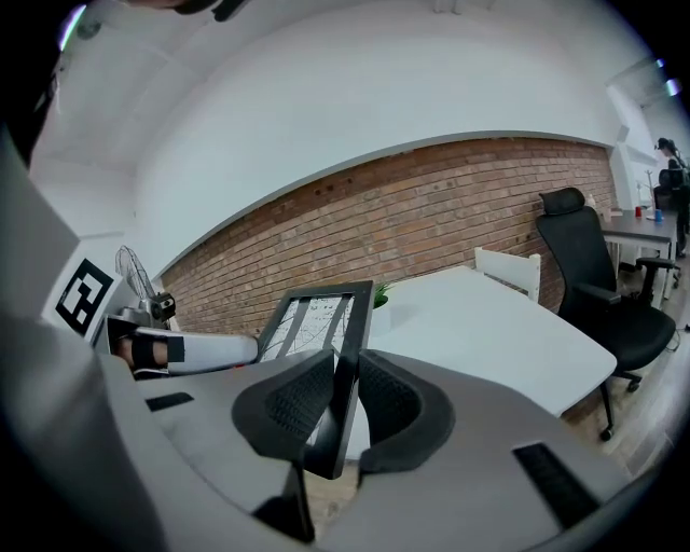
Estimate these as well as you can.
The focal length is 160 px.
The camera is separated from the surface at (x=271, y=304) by 44.8 inches.
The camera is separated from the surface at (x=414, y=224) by 33.4 inches.
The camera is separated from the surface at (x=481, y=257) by 24.6 inches.
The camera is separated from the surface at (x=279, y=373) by 2.7 inches.
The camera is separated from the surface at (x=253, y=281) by 44.6 inches.
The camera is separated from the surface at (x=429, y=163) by 29.8 inches.
